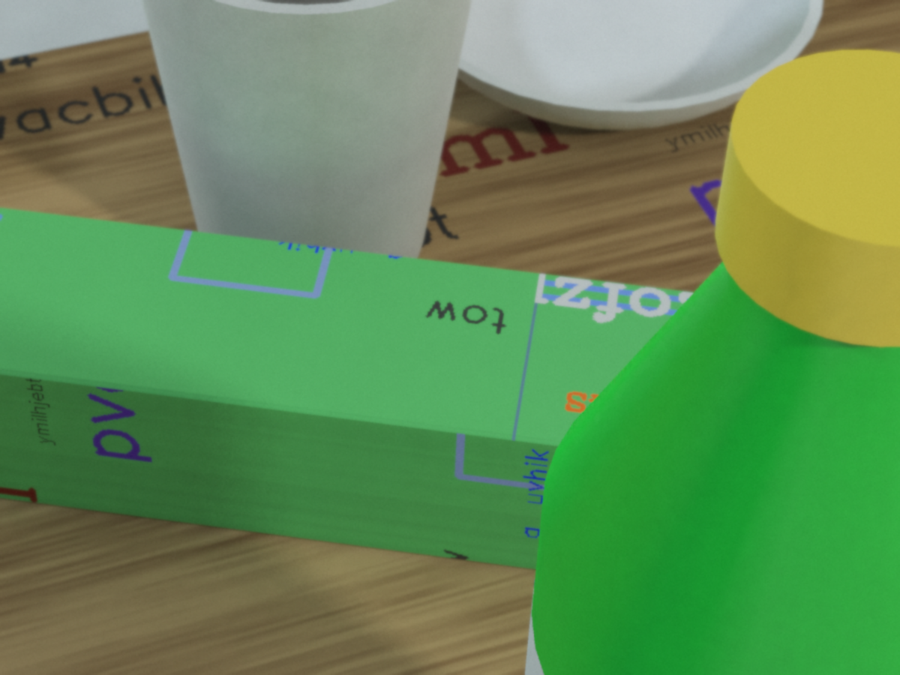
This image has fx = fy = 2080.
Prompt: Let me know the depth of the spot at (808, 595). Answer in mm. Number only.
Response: 216

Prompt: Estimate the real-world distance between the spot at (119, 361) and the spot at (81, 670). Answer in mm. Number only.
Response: 58

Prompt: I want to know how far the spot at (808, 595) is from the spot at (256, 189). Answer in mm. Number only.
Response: 232

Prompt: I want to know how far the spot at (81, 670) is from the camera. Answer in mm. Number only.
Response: 385

